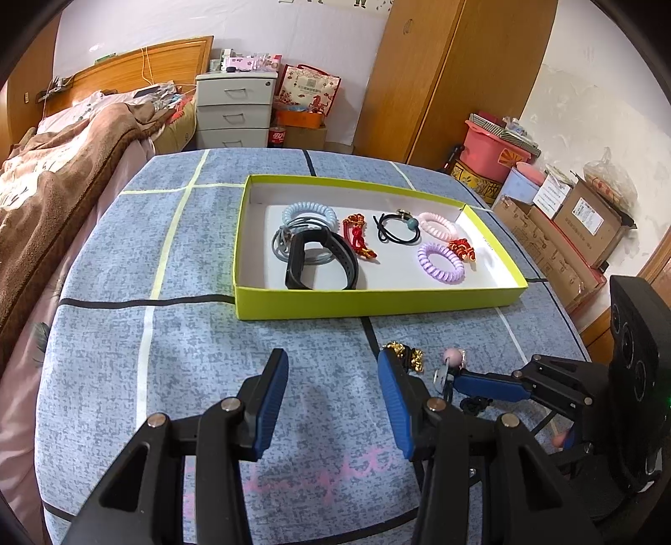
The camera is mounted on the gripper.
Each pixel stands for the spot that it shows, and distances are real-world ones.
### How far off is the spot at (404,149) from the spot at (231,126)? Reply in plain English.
Close to 33.8 inches.

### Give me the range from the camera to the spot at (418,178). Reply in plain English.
15.7 inches.

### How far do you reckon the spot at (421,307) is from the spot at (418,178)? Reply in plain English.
Somewhere around 11.7 inches.

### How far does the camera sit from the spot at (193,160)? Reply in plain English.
It's about 11.8 inches away.

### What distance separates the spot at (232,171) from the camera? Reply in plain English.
Depth: 11.6 inches.

